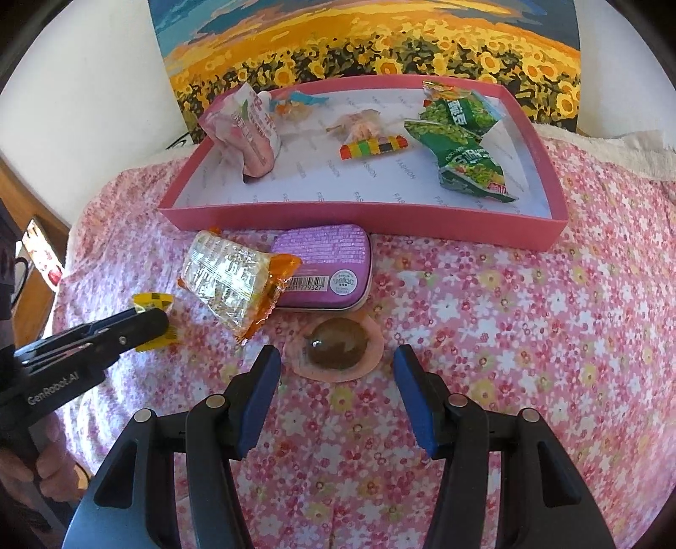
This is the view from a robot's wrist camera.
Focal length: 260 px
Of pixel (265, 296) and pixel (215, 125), pixel (265, 296) is lower.
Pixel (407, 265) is 0.000m above the table.
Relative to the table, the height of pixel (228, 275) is 0.029m.
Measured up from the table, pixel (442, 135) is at 0.036m.
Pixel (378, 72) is 0.038m above the table.
